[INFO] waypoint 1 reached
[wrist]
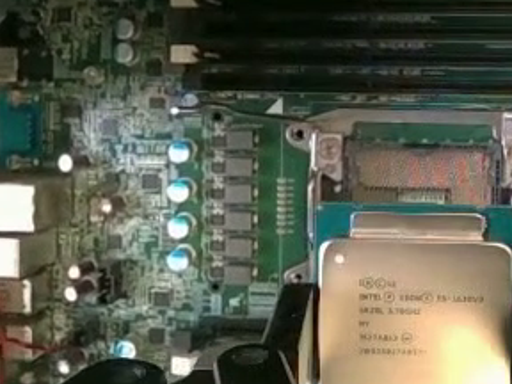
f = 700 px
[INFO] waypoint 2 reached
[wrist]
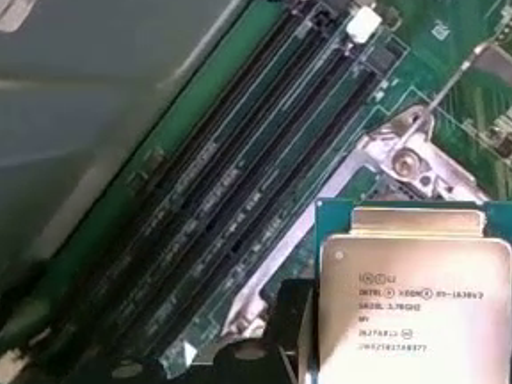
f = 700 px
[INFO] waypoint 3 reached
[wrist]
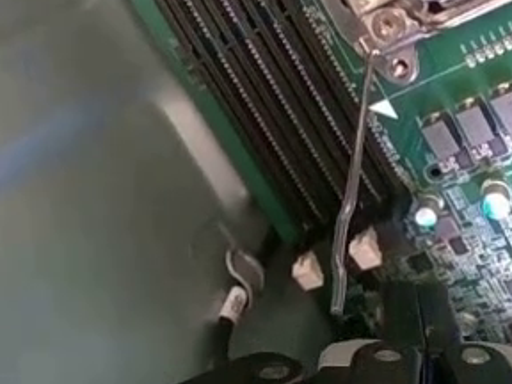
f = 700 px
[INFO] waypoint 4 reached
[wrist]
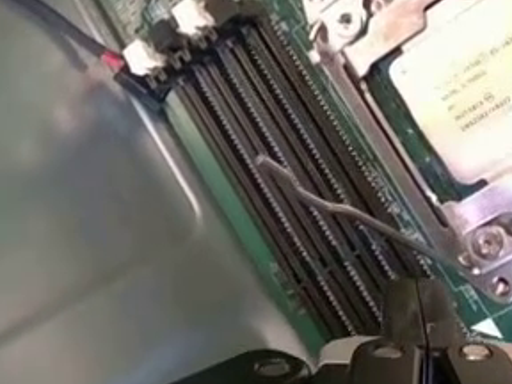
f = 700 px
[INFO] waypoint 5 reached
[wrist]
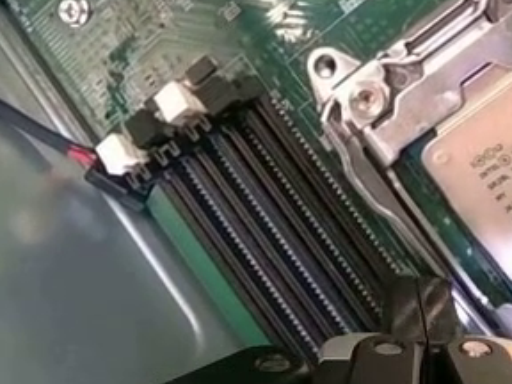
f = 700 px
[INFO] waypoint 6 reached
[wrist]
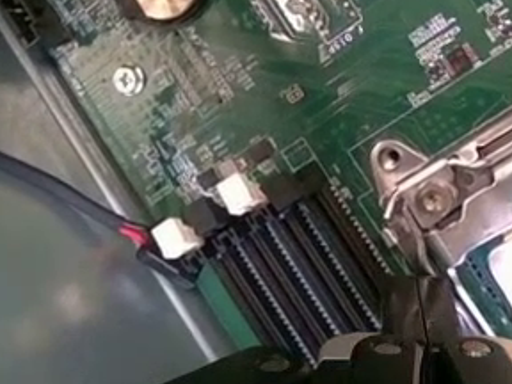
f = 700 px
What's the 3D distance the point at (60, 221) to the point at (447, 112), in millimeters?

about 91 mm

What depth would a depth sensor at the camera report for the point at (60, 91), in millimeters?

about 190 mm

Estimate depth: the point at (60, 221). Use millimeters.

about 169 mm

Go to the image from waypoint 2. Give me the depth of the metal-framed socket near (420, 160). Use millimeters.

about 203 mm

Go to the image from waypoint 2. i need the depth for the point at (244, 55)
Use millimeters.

about 217 mm

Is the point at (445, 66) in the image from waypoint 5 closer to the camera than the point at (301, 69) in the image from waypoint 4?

yep

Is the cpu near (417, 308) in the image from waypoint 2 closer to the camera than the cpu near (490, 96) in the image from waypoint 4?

yep

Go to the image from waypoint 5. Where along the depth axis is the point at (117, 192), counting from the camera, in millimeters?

about 181 mm

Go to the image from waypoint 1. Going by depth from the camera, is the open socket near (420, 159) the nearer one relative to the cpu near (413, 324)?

nope

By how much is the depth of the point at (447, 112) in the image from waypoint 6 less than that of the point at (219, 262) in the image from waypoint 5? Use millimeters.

29 mm

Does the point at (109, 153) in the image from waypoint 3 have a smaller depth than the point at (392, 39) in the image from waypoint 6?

nope

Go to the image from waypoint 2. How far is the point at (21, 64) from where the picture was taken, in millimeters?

about 137 mm

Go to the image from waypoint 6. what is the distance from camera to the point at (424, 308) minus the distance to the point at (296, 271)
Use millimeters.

about -41 mm

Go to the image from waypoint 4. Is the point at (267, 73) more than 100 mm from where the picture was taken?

yep

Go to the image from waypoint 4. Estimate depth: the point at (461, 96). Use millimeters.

about 172 mm

